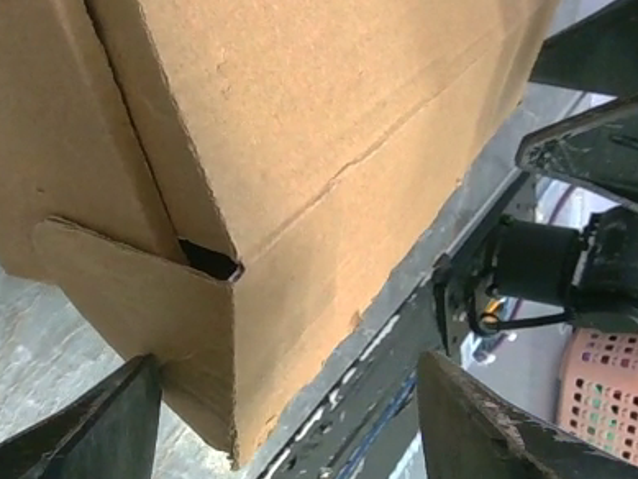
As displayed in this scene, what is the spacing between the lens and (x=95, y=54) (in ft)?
0.308

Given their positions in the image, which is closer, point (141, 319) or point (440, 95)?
point (141, 319)

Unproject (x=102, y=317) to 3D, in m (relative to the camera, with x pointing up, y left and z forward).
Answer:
(-0.017, 0.048, 0.139)

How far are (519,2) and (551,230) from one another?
0.292 meters

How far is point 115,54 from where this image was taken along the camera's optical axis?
0.093m

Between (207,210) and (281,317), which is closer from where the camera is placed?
(207,210)

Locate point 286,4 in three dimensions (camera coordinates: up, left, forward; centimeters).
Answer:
(4.0, 0.6, 11.3)

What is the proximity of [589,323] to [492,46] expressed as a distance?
31.1cm

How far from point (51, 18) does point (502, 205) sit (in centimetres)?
48.1

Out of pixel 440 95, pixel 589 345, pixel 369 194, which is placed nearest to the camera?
pixel 369 194

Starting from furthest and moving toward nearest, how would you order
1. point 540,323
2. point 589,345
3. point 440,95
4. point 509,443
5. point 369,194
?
point 589,345
point 540,323
point 440,95
point 369,194
point 509,443

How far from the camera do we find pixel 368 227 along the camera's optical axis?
0.157 m

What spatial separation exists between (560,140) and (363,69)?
14.6 centimetres

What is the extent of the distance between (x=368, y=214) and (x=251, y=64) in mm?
57

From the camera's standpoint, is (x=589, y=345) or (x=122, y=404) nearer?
(x=122, y=404)

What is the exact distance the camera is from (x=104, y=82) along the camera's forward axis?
0.096m

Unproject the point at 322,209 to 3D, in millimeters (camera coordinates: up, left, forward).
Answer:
(6, -1, 126)

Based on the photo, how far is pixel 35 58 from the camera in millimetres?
99

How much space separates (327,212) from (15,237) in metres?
0.075

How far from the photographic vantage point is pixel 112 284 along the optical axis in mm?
124

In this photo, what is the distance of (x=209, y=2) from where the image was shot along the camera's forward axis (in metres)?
0.096

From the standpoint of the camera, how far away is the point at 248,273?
10.6 centimetres

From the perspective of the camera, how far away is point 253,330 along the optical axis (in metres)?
0.116
